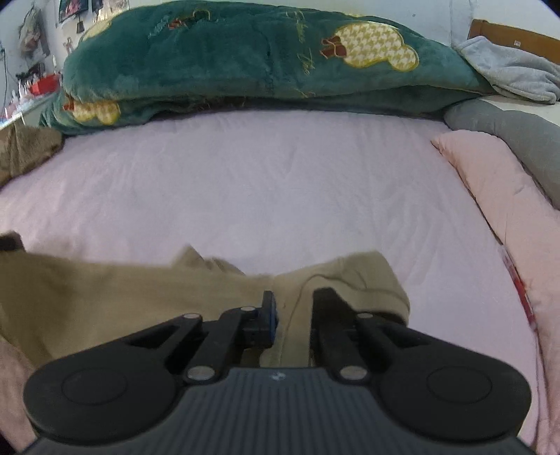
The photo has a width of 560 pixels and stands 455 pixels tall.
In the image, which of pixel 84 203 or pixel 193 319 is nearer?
pixel 193 319

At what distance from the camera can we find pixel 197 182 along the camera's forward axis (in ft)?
1.302

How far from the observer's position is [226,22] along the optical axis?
1.762ft

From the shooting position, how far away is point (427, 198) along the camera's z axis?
0.367m

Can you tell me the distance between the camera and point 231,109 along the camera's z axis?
67.0 centimetres

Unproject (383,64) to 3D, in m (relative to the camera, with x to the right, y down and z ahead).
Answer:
(0.269, -0.439, 0.516)

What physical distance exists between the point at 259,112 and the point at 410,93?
43.6cm

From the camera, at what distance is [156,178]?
1.357 feet

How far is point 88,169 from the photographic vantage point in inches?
18.41

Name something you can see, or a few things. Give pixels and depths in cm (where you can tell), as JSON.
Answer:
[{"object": "pale fleece", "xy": [518, 70]}, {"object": "pink pillow", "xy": [490, 182], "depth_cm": 34.8}, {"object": "grey bolster", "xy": [508, 133]}]

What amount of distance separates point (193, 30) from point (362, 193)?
0.636 metres

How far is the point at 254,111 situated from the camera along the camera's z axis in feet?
2.121

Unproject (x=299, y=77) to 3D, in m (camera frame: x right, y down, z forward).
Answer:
(0.054, -0.398, 0.559)

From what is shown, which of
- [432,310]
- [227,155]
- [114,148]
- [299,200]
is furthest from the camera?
[114,148]

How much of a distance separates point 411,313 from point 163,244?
29.2 centimetres

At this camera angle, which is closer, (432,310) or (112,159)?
(432,310)

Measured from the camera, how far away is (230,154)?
0.464 metres

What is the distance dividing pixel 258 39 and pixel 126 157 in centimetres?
43.9
